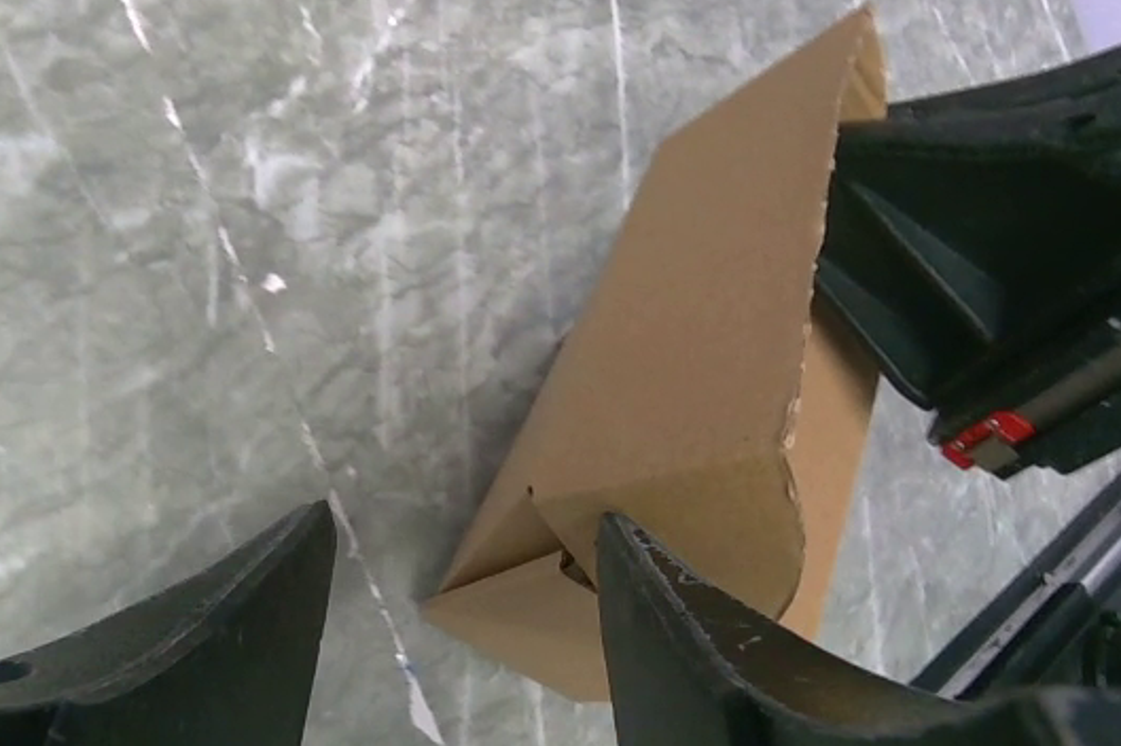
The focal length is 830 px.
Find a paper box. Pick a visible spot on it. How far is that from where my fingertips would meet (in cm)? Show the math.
Where the fingertips would meet: pixel (462, 528), depth ~ 14.9 cm
Paper box: pixel (702, 407), depth ~ 14.4 cm
Forward = object depth - fingertip depth = 14.4 - 14.9 = -0.5 cm
Right of the fingertips ~ 4.2 cm
Down from the fingertips ~ -2.1 cm
Distance = sqrt(forward**2 + right**2 + down**2) = sqrt((-0.5)**2 + 4.2**2 + (-2.1)**2) = 4.7 cm
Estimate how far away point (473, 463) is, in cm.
27.8
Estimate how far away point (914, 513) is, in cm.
39.4
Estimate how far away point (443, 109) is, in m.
0.288
